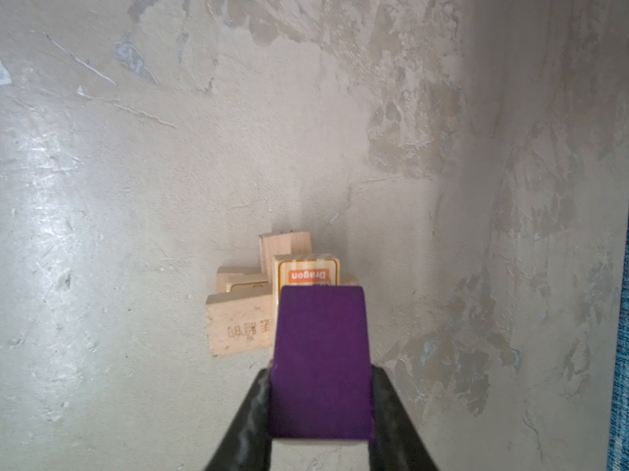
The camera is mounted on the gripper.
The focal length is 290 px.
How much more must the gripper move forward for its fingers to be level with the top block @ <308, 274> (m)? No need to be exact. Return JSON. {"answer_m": 0.04}
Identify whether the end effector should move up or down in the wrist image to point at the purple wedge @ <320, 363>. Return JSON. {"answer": "up"}
